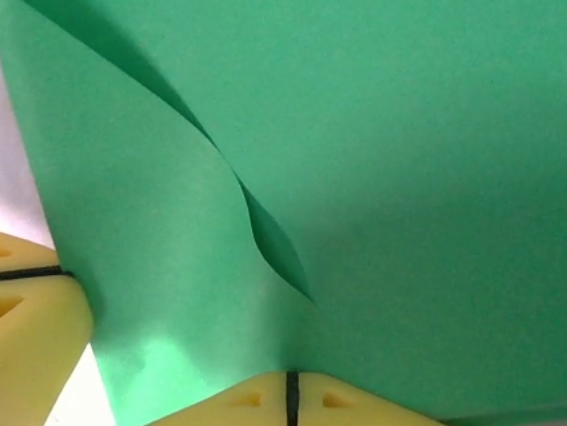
Query: By what amount is the spot at column 54, row 62 deeper than the spot at column 400, row 47? Roughly is fine. Reply in plain English.
Result: 4 cm behind.
